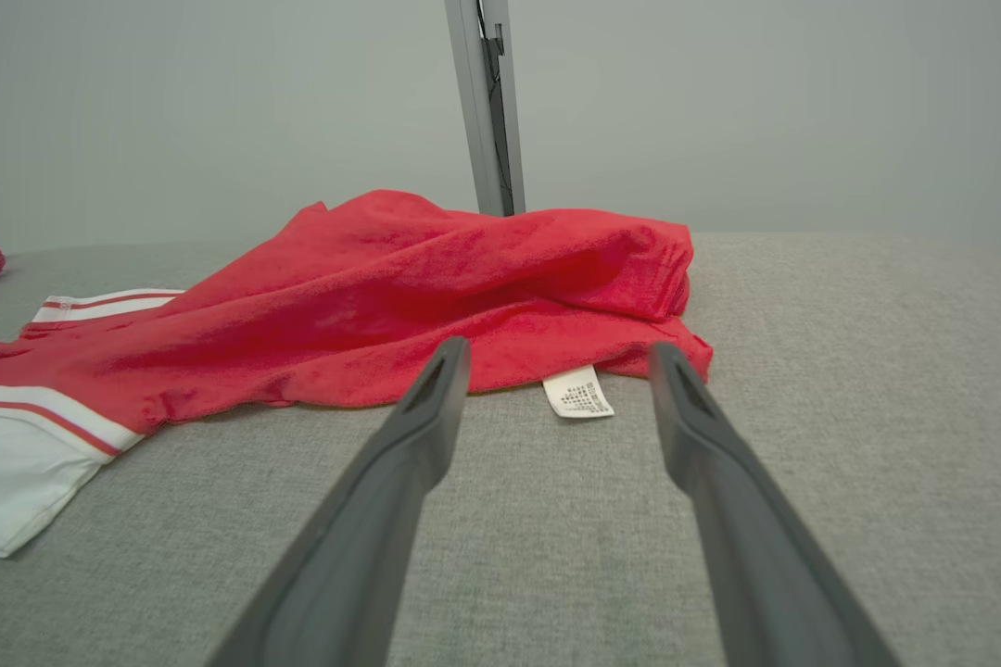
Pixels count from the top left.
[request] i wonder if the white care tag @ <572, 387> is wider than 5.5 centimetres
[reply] no
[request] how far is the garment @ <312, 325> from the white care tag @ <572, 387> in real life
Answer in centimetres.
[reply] ~13.3 centimetres
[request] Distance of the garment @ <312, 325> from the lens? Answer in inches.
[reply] Approximately 8.9 inches.
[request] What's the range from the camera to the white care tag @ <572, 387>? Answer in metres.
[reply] It's about 0.216 metres away.
